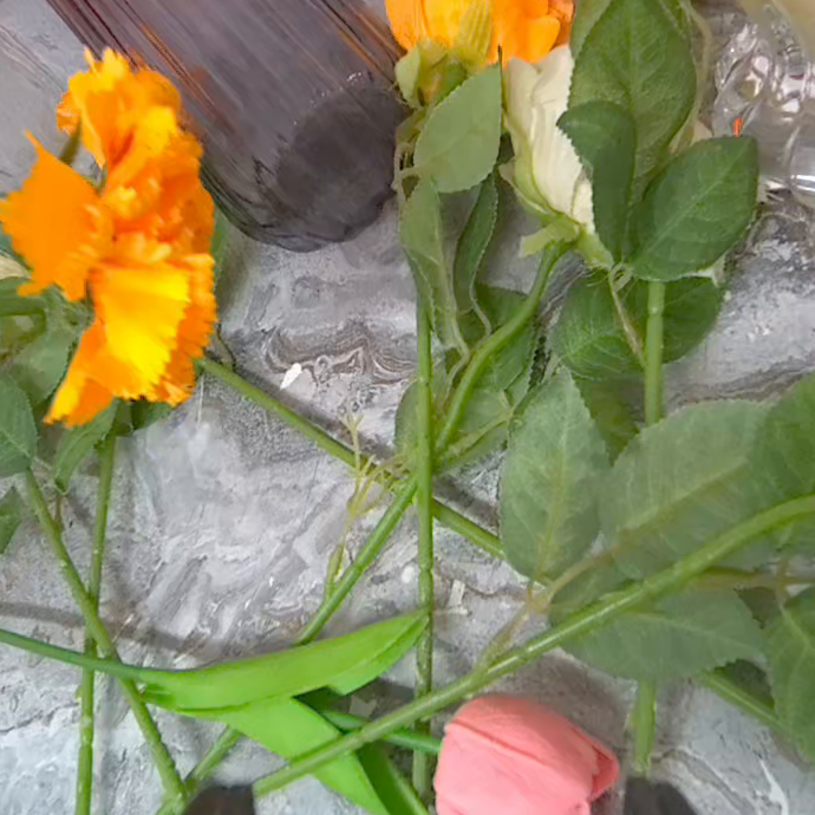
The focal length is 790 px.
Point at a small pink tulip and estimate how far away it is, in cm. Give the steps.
Pixel: (521, 786)
Edges: (440, 751), (599, 809)
Apparent size = √((599 - 440)² + (809 - 751)²) = 169 px
Physical size ≈ 4.2 cm
Distance from the camera = focal length × physical size / apparent size = 790 × 4.2 / 169 = 19.6 cm
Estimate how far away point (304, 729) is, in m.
0.24
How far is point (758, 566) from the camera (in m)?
0.20
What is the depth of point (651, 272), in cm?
24.0
